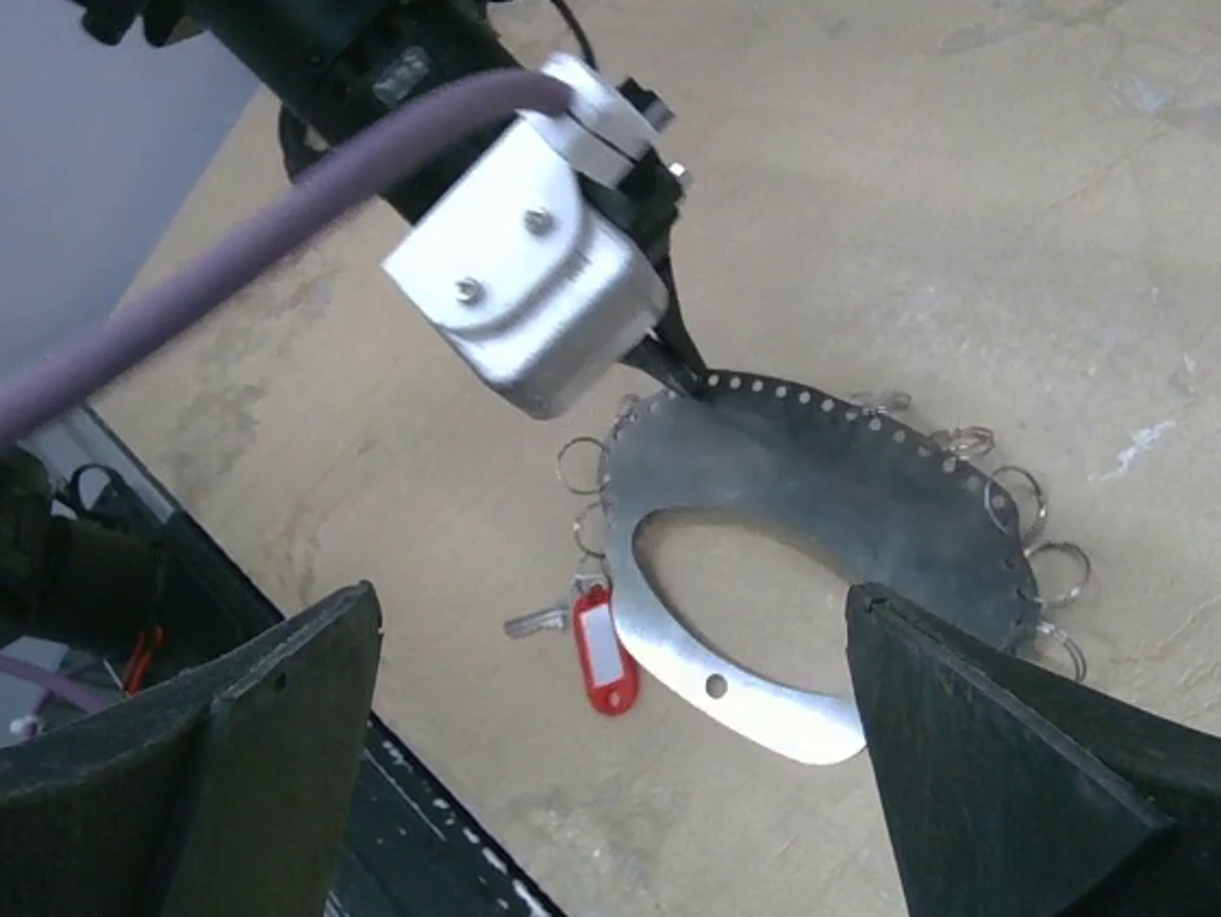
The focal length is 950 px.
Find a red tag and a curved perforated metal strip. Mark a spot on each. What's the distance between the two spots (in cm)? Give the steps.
Red tag: pixel (611, 672), depth ≈ 35.6 cm
Curved perforated metal strip: pixel (772, 450), depth ≈ 34.9 cm
Gap across the image ≈ 10.3 cm
Depth gap = 35.6 − 34.9 = 0.7 cm
Straight-line distance = √(gap across the image² + depth gap²) = √(10.3² + 0.7²) = 10.3 cm
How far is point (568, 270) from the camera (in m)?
0.186
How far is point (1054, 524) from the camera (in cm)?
29.6
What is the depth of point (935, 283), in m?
0.351
